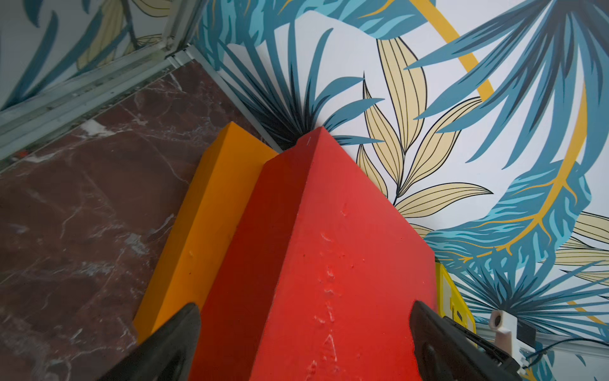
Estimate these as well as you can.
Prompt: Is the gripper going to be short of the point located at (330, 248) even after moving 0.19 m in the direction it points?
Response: Nope

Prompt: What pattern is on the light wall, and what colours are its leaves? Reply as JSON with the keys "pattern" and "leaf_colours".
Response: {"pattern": "large tropical leaves", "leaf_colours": ["blue", "cream"]}

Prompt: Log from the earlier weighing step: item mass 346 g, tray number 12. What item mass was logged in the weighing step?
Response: 346 g

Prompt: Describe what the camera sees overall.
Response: A large red block-shaped object fills the middle of the view, with an orange-yellow one beside it on a dark brown marbled surface. Behind them is a white wall covered in a leafy print, and the dark, blurry tips of a gripper show at the bottom edge.

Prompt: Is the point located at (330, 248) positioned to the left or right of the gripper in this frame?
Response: Right

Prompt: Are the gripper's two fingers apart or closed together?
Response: They are apart.

